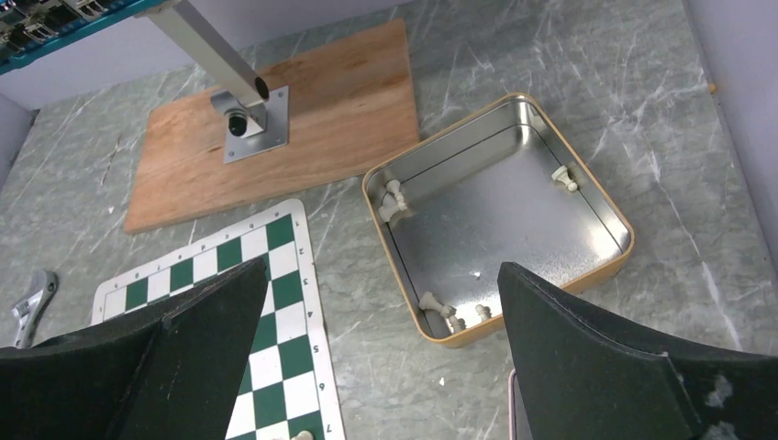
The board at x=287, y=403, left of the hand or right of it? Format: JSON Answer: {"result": "left"}
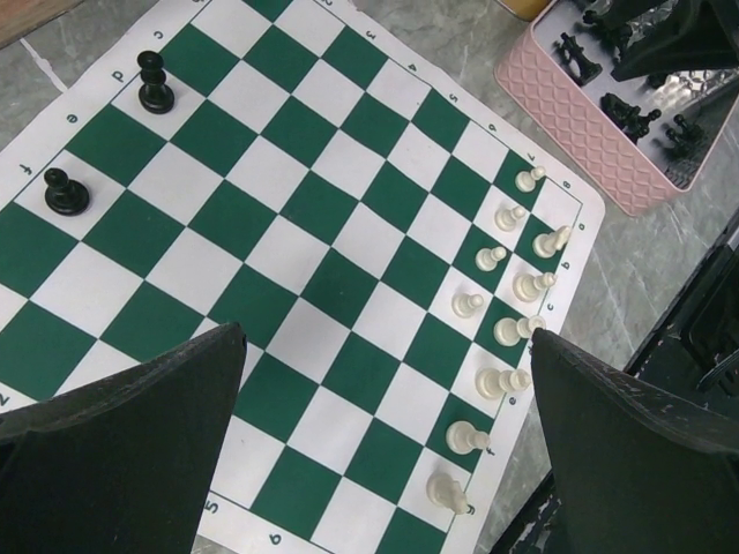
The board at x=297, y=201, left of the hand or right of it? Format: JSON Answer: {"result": "left"}
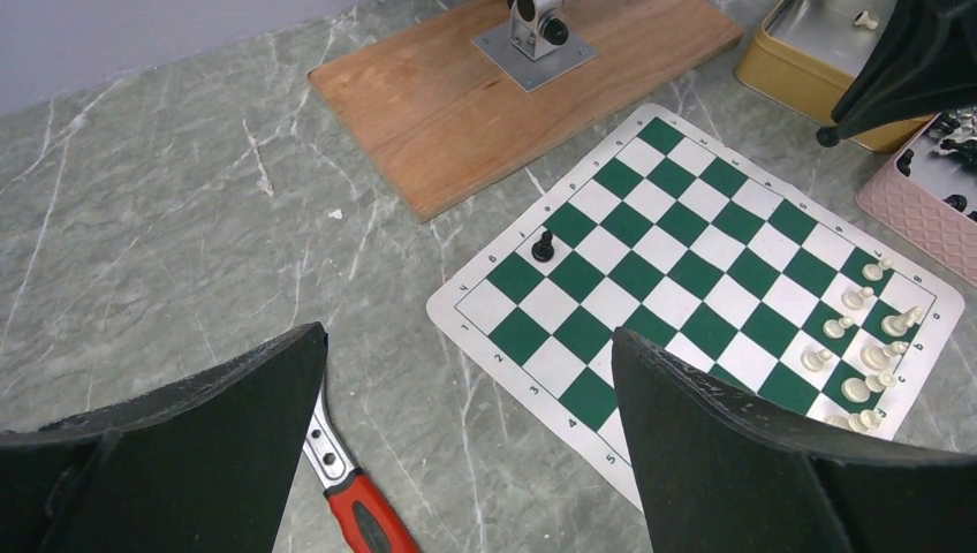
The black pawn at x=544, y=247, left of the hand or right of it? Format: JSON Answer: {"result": "right"}
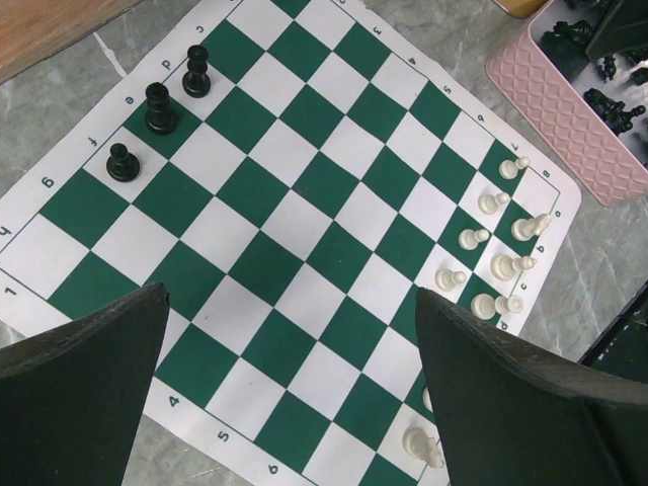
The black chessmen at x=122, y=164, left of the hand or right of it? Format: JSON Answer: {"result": "left"}
